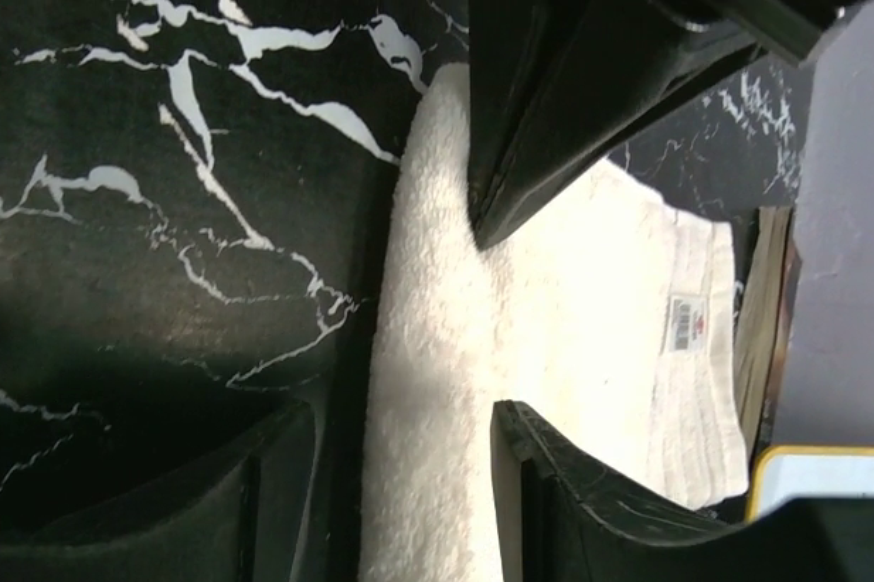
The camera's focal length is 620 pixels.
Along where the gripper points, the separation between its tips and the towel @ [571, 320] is 2.5 inches.
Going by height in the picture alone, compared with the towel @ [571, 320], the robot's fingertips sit lower.
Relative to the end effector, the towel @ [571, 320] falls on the right.
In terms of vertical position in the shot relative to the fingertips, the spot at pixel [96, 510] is further down.
